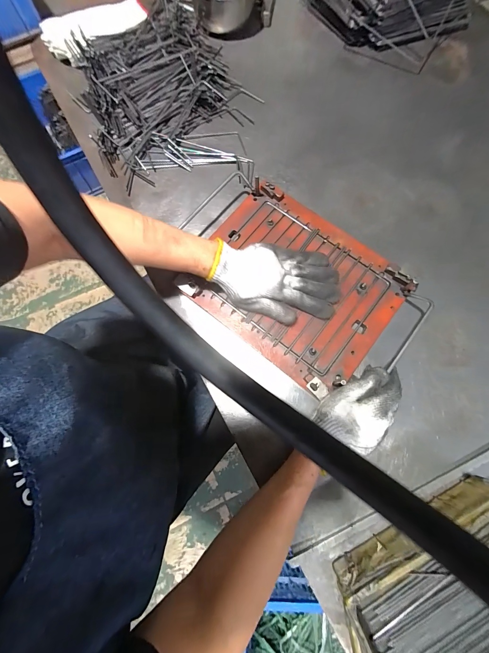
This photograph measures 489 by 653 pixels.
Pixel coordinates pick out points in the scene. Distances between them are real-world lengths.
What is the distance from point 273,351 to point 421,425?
9.02 inches

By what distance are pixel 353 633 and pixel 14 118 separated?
84.41 inches

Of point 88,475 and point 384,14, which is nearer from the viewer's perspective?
point 88,475

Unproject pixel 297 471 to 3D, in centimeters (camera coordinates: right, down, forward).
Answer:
(6.1, 16.6, 31.1)

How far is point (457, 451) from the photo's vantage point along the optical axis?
14.53 inches

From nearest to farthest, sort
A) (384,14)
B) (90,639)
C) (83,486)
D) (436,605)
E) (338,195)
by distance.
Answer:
1. (90,639)
2. (83,486)
3. (436,605)
4. (338,195)
5. (384,14)

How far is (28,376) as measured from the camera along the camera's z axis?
0.678 ft

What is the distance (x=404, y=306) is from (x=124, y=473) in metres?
0.424

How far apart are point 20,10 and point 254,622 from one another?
96.05 inches

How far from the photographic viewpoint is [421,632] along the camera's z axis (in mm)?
312

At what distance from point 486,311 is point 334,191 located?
311 millimetres

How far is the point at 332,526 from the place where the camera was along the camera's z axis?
0.350 metres

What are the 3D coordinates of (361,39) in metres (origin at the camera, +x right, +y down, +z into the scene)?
(0.239, -0.584, 0.556)

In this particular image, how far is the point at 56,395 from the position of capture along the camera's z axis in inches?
8.53

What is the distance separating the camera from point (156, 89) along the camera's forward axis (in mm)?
517

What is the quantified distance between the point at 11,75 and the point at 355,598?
2162 millimetres

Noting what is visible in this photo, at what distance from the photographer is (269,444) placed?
0.377 metres

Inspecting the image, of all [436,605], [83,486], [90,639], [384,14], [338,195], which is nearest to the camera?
[90,639]

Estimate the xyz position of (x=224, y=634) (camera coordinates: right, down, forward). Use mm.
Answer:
(-17, 256, 226)

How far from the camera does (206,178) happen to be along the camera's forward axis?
485 mm

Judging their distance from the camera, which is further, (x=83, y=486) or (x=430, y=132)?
(x=430, y=132)

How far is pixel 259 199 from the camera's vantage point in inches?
18.12

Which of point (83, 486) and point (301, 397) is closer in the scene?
point (83, 486)
